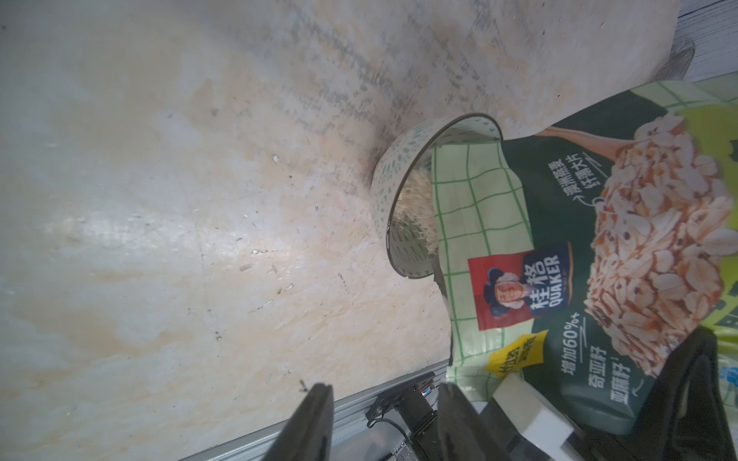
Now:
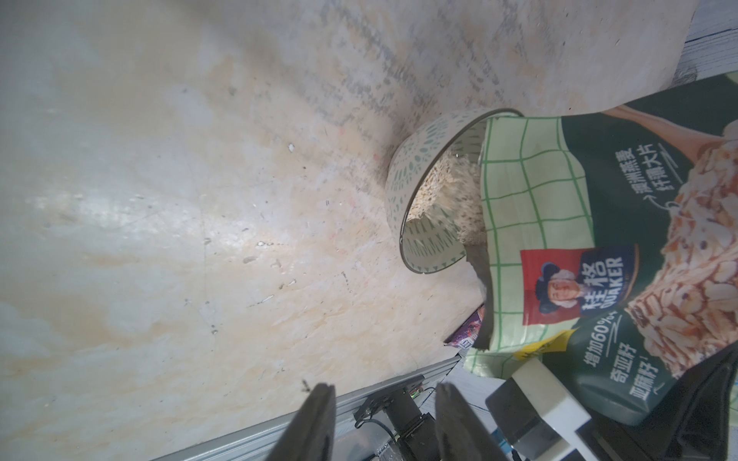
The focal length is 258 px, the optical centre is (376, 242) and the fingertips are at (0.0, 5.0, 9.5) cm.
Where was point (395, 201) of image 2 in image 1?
[379, 208]
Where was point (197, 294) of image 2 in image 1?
[199, 302]
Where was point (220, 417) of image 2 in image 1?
[231, 420]
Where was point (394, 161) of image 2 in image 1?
[377, 166]
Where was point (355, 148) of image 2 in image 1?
[338, 154]
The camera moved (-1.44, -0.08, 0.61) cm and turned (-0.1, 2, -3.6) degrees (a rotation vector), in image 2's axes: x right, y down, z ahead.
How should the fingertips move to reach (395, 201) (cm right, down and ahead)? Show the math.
In image 1: (379, 208)
Lens distortion: small
Without the rotation = (379, 208) rotated by (0.1, -2, 3.6) degrees = (372, 208)
Disparity in x = 372 − 395 = -23 px
Pixels from centre = 372 − 376 = -4 px
Depth = (focal length × move right − pixels from centre × move ahead) / disparity = (258 × (-1.44) − (-4) × 0.61) / (-23) = (-371.52 − (-2.44)) / (-23) = -369.08 / (-23) = 16.0 cm
Right of the camera ≈ 1.2 cm
Down from the camera ≈ -2.4 cm
Offset = (right, down, depth) − fingertips = (1.2, -2.4, 16.0) − (0.0, 5.0, 9.5) = (1.2, -7.4, 6.5) cm
Would the fingertips close on that exact spot? no
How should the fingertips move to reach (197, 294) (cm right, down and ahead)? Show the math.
In image 1: (199, 302)
Lens distortion: small
Without the rotation = (199, 302) rotated by (0.1, -2, 3.6) degrees = (182, 291)
Disparity in x = 182 − 197 = -15 px
Pixels from centre = 182 − 376 = -194 px
Depth = (focal length × move right − pixels from centre × move ahead) / disparity = (258 × (-1.44) − (-194) × 0.61) / (-15) = (-371.52 − (-118.34)) / (-15) = -253.18 / (-15) = 16.9 cm
Right of the camera ≈ -11.8 cm
Down from the camera ≈ 3.1 cm
Offset = (right, down, depth) − fingertips = (-11.8, 3.1, 16.9) − (0.0, 5.0, 9.5) = (-11.8, -1.9, 7.4) cm
Would the fingertips close on that exact spot? no
